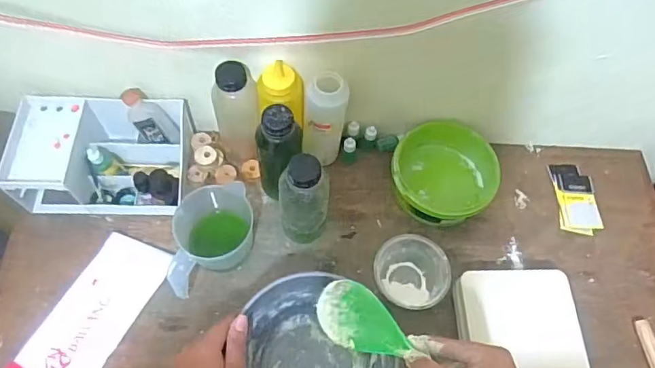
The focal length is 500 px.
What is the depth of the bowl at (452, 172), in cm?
76.8
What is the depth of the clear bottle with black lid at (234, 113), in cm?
72.2
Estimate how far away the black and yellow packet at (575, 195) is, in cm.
79.4
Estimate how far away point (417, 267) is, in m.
0.67
